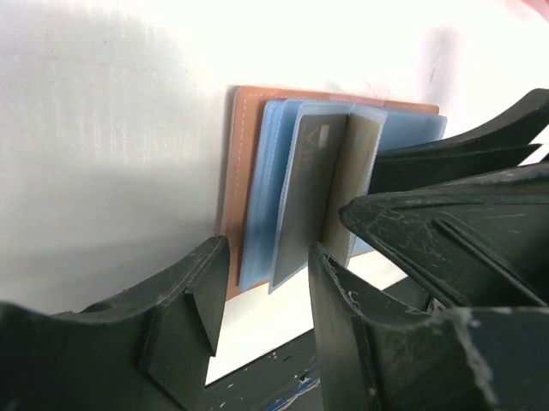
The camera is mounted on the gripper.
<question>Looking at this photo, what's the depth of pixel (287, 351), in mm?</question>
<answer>245 mm</answer>
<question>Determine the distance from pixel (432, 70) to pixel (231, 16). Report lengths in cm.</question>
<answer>16.2 cm</answer>
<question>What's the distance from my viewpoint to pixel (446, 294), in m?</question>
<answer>0.135 m</answer>
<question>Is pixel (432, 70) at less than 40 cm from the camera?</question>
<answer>Yes</answer>
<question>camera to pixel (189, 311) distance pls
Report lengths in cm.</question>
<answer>8.6 cm</answer>
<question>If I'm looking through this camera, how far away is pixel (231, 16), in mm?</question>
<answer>122 mm</answer>
